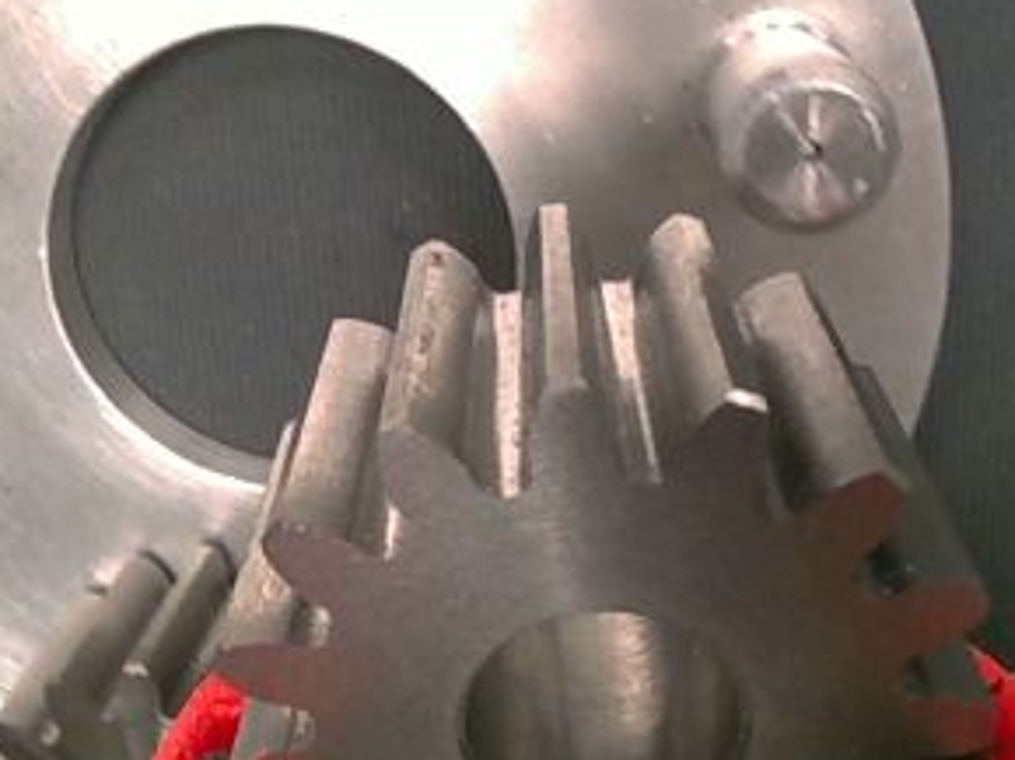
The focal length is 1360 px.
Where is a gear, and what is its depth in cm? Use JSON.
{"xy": [726, 632], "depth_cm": 7.1}
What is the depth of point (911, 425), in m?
0.144
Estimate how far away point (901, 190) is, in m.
0.134
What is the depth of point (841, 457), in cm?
6.9
